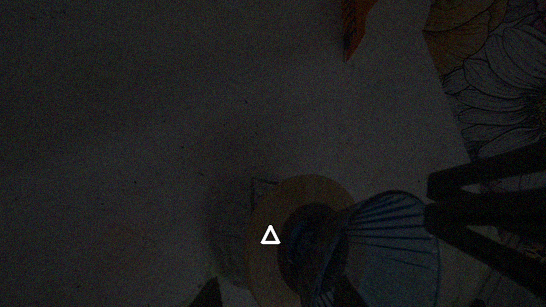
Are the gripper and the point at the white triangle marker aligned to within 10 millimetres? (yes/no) No.
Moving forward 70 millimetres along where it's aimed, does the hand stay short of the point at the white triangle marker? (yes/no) No.
